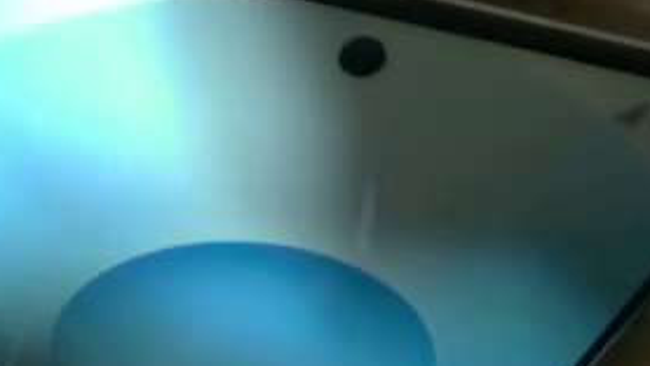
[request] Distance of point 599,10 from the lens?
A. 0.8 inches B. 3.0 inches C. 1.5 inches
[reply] B. 3.0 inches
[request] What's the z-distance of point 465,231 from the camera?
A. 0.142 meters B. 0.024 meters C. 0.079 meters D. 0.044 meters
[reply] C. 0.079 meters
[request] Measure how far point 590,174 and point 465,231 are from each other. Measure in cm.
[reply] 1.3 centimeters
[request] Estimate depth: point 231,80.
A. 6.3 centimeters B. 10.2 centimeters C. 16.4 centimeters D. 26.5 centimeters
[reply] A. 6.3 centimeters
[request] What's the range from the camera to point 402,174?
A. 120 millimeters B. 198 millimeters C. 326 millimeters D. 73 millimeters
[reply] D. 73 millimeters
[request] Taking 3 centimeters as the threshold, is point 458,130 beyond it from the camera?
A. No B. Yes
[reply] B. Yes
